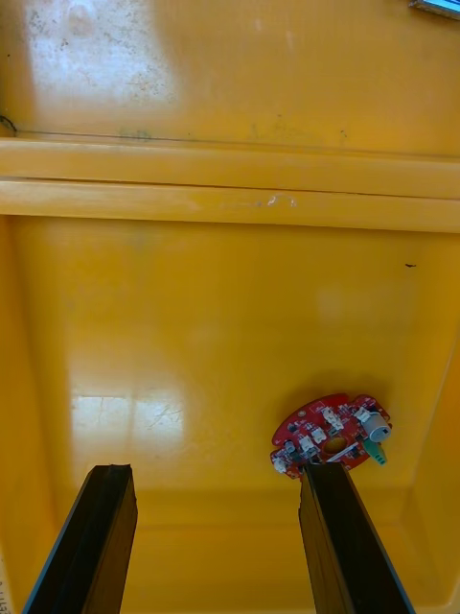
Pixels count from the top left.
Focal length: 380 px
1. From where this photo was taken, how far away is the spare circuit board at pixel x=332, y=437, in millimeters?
280 mm
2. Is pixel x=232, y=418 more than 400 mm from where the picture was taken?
nope
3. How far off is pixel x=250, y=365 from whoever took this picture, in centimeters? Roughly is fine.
27 cm
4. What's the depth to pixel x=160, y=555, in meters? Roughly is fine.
0.31 m
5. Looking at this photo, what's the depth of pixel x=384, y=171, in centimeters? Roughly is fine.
16 cm
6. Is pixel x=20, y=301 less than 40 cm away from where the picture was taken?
yep
